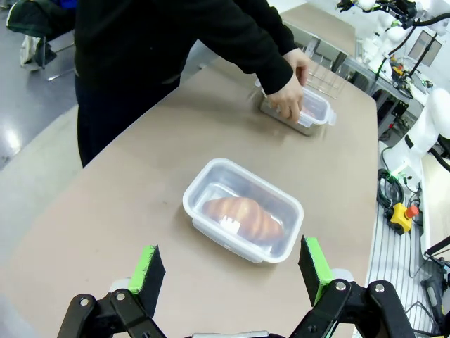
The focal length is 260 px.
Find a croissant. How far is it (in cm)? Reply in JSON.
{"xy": [258, 228], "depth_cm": 42.2}
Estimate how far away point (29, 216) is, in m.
1.149
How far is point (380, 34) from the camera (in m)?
2.069
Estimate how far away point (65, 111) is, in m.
1.639
